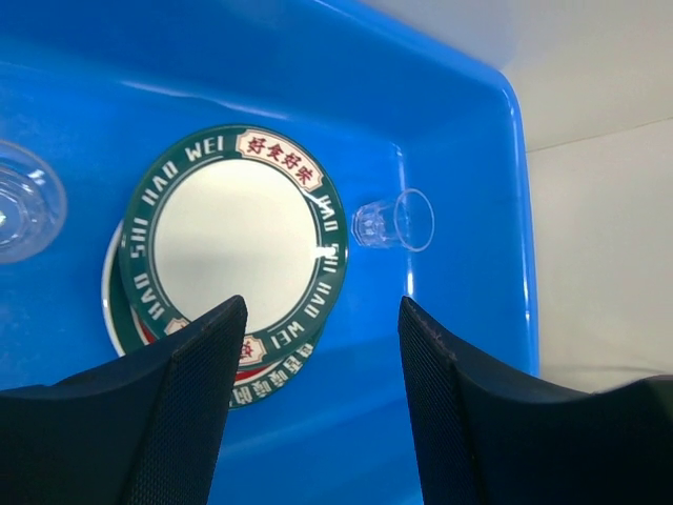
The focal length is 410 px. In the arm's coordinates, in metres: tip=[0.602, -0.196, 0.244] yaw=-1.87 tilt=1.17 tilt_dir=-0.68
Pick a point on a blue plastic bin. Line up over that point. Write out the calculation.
Blue plastic bin: at (108, 81)
Where the gripper would land: (148, 307)
Error right in the image ≈ -0.036 m
Error up in the image ≈ 0.164 m
Image right, in the arm's axes = (cos(yaw), sin(yaw)) = (cos(-1.87), sin(-1.87)) = (-0.295, -0.956)
Image up, in the arm's axes = (-sin(yaw), cos(yaw)) = (0.956, -0.295)
Move = error right × image right + error up × image up = -0.036 × (-0.295, -0.956) + 0.164 × (0.956, -0.295) = (0.167, -0.014) m
Goal = tip + move = (0.602, -0.196) + (0.167, -0.014) = (0.769, -0.210) m
Distance to move = √(0.167² + (-0.014)²) = 0.168 m
Already lined up (within 0.02 m)? 0.168 ≥ 0.02, so no
